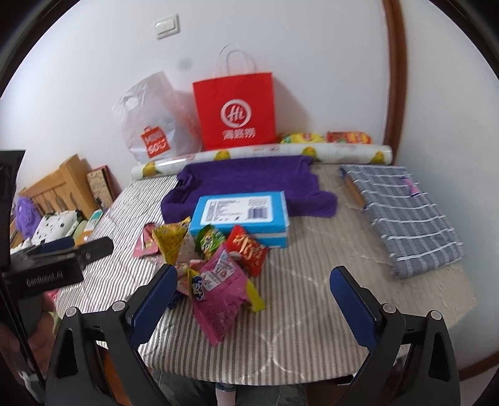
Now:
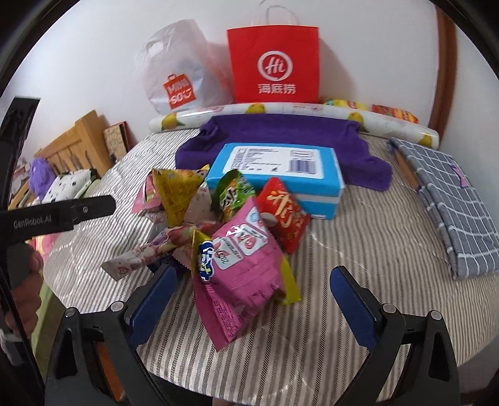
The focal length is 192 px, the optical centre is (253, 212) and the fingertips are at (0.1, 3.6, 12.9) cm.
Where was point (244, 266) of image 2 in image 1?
[222, 288]
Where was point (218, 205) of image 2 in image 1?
[200, 248]
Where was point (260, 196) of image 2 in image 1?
[228, 240]
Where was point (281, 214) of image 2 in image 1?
[243, 251]
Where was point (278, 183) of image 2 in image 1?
[240, 229]
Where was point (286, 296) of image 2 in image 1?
[252, 305]
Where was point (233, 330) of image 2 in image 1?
[221, 330]
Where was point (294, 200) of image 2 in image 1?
[253, 239]
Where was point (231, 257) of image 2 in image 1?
[213, 283]
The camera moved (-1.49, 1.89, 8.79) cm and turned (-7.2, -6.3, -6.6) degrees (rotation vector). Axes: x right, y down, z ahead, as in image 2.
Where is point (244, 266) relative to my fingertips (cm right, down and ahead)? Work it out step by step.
In image 1: (222, 288)
Lens distortion: small
Without the rotation = (222, 288) rotated by (7.2, 6.3, 6.6) degrees = (237, 258)
Shift in y = 258 - 266 = -8 px, too small to triangulate
Depth by eye ≈ 12.6 cm
Right of the camera = (x - centre x) * depth / focal length = (244 - 253) * 12.6 / 192 = -0.6 cm
Down from the camera = (y - centre y) * depth / focal length = (266 - 212) * 12.6 / 192 = 3.5 cm
From the fingertips = (right, down, depth) - fingertips = (-0.6, 3.5, 12.6) - (0.1, 3.6, 12.9) = (-0.7, -0.1, -0.3) cm
If I closed now, would that point be between the fingertips? yes
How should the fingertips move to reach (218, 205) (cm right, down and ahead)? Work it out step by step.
In image 1: (200, 248)
Lens distortion: too large to triangulate
Depth by eye ≈ 22.7 cm
Right of the camera = (x - centre x) * depth / focal length = (218 - 253) * 22.7 / 192 = -4.1 cm
Down from the camera = (y - centre y) * depth / focal length = (205 - 212) * 22.7 / 192 = -0.8 cm
From the fingertips = (right, down, depth) - fingertips = (-4.1, -0.8, 22.7) - (0.1, 3.6, 12.9) = (-4.2, -4.4, 9.8) cm
If I closed now, would that point be between the fingertips? no
